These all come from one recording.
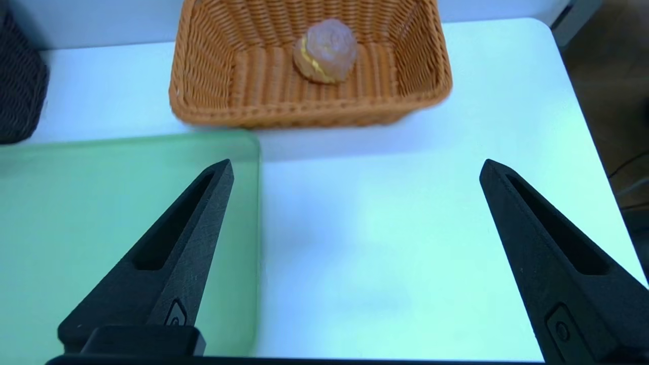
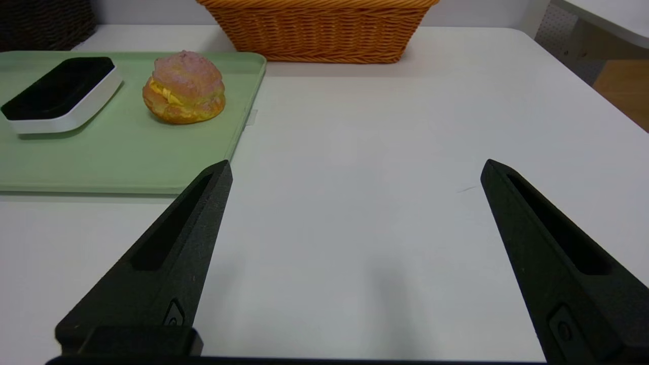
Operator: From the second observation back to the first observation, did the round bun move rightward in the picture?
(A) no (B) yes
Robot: (B) yes
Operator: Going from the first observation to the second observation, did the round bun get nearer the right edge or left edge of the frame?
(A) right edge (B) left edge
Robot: (B) left edge
